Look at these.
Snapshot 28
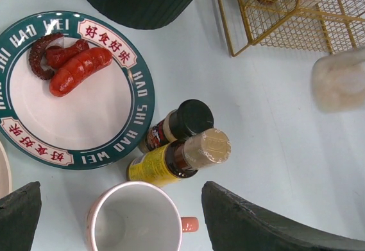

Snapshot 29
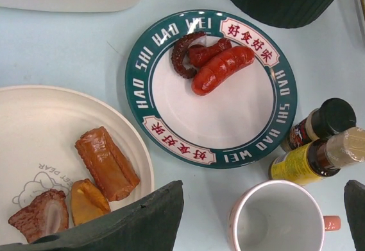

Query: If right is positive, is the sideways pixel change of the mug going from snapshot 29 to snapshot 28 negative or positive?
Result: negative
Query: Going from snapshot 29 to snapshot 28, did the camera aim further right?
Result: yes
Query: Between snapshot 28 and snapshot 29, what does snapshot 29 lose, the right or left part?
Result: right
